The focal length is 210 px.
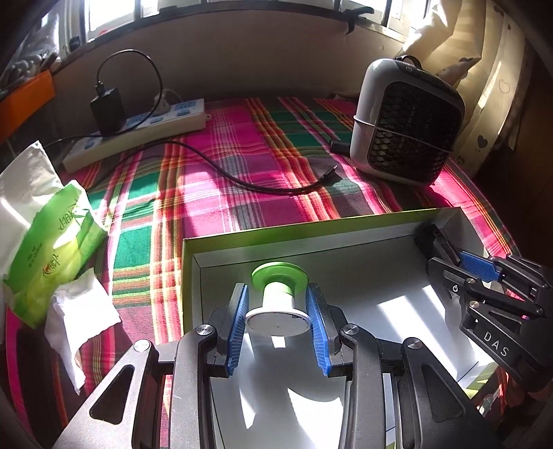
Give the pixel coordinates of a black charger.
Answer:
(108, 112)

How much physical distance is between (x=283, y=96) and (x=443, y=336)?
1.449 ft

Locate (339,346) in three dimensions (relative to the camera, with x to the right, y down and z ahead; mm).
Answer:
(24, 43, 71)

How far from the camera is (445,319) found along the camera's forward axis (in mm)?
121

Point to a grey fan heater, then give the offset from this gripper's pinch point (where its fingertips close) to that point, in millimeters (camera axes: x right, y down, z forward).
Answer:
(406,123), offset (120, -138, 19)

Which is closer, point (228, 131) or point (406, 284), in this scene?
point (406, 284)

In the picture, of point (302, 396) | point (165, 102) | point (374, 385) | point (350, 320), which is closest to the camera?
point (374, 385)

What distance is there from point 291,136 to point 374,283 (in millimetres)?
204

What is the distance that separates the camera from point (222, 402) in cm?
9.0

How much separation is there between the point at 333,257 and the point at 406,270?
65 mm

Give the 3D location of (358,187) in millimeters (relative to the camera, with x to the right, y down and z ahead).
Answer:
(82, -47, 196)

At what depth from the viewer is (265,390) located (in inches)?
3.82

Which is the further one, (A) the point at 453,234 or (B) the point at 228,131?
(B) the point at 228,131

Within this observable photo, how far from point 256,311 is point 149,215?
0.137 meters

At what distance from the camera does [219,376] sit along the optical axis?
65mm

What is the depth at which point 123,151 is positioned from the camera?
0.229 metres

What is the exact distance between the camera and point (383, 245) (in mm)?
158

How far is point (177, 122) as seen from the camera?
23.5cm

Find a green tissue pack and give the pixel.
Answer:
[52, 238]

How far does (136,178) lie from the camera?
194 millimetres
